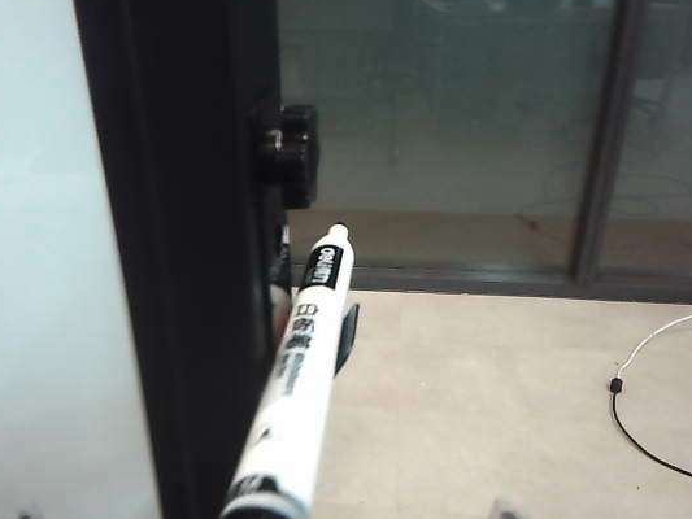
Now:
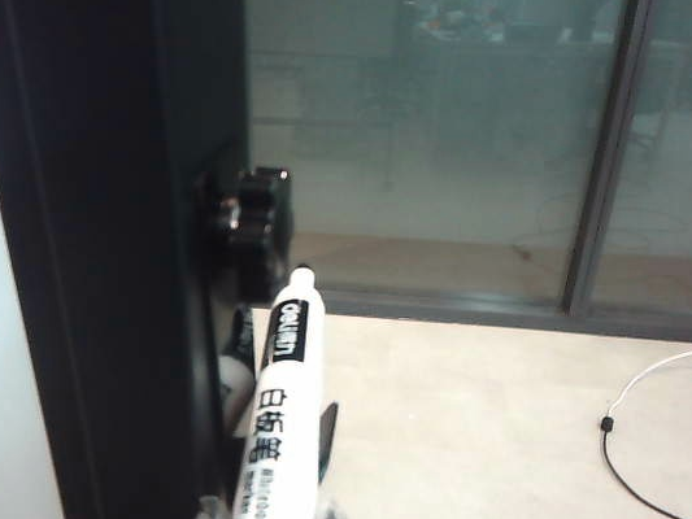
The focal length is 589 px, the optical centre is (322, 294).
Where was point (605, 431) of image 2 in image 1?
[615, 392]
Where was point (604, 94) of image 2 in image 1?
[606, 59]
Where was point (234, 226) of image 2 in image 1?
[278, 147]
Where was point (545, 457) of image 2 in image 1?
[556, 419]
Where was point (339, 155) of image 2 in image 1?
[344, 131]
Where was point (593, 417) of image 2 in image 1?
[603, 379]
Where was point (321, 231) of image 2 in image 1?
[329, 208]
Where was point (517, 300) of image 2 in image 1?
[525, 269]
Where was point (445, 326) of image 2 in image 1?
[455, 297]
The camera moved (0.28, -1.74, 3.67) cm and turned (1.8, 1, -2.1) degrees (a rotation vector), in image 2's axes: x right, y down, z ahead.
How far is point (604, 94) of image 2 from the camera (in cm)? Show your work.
Same point in image 1: (606, 59)
Lens distortion: small
Without the rotation = (606, 59) rotated by (-1.8, -1, 2.1) degrees = (598, 92)
Disparity in x = 598 - 604 = -6 px, too small to triangulate
Depth by eye: about 161.9 cm
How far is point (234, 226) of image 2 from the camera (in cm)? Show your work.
Same point in image 1: (278, 147)
Lens distortion: small
Without the rotation = (278, 147) rotated by (-1.8, -1, 2.1) degrees = (273, 165)
Disparity in y = 165 - 226 = -61 px
Pixels from centre = 165 - 294 = -129 px
Depth = (focal length * move down - pixels from centre * move ahead) / disparity = (589 * (-1.74) - (-129) * 3.67) / (-61) = (-1024.86 - (-473.43)) / (-61) = -551.43 / (-61) = 9.0 cm
